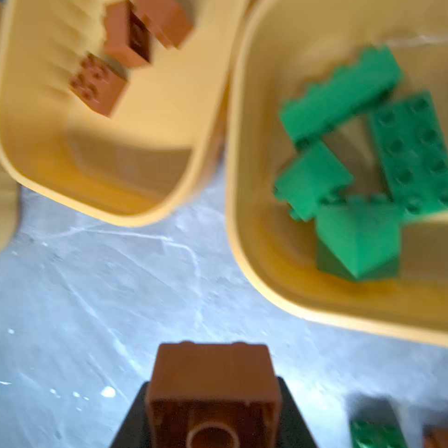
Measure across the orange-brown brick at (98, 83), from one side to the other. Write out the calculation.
Real span: about 3.1 cm
Edge pixels: (84, 102), (110, 69)
Span in the image = sqrt((110 - 84)^2 + (102 - 69)^2) = 42 px
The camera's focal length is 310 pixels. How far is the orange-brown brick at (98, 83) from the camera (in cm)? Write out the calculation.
Depth = focal length * real span / span in the image = 310 * 3.1 / 42 = 22.9 cm
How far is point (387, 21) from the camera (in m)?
0.176
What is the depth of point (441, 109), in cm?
18.3
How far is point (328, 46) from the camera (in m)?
0.197
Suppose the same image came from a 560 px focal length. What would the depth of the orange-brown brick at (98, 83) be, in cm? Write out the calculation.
Depth = focal length * real span / span in the image = 560 * 3.1 / 42 = 41.3 cm
